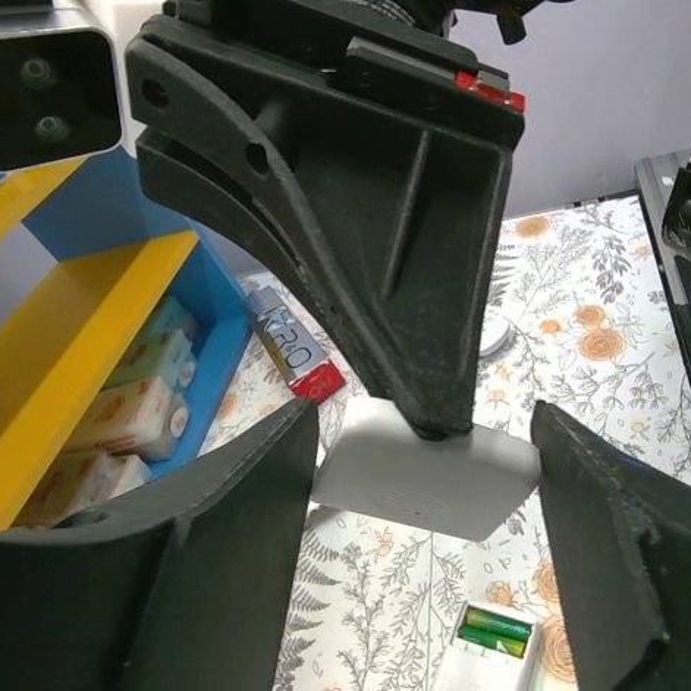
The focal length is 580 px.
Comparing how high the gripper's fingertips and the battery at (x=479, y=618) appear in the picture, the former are higher.
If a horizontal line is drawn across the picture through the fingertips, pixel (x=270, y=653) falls below it.
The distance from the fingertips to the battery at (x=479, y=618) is 27.4cm.
